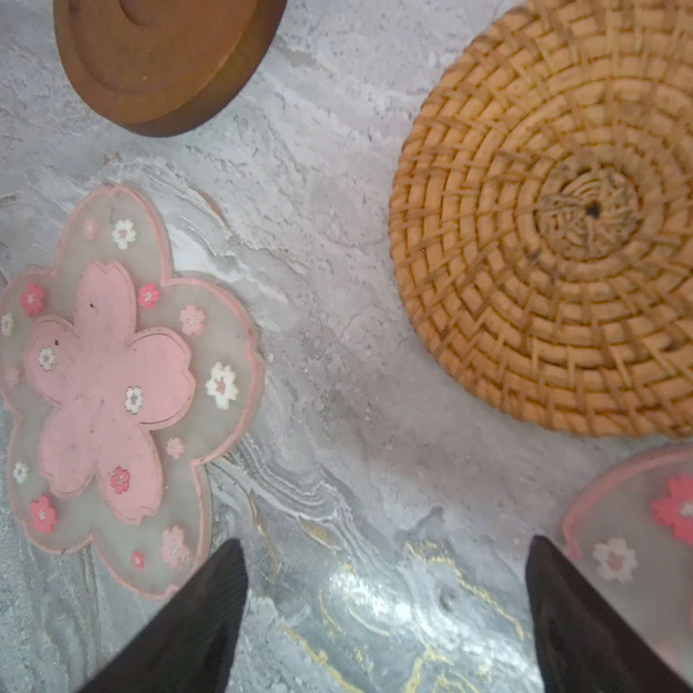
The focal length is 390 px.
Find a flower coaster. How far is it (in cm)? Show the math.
Location: (127, 359)
Opposite edges: (60, 553), (167, 237)
Size in pixels = √((167 - 60)² + (553 - 237)²) = 334 px
Actual size ≈ 14.1 cm
Distance from the camera = focal length × actual size / size in pixels = 390 × 14.1 / 334 = 16.5 cm
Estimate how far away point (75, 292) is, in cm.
16.8
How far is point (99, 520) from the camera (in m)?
0.17
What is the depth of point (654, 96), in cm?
9.1
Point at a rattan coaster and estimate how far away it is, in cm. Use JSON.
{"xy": [647, 200], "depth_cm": 9.2}
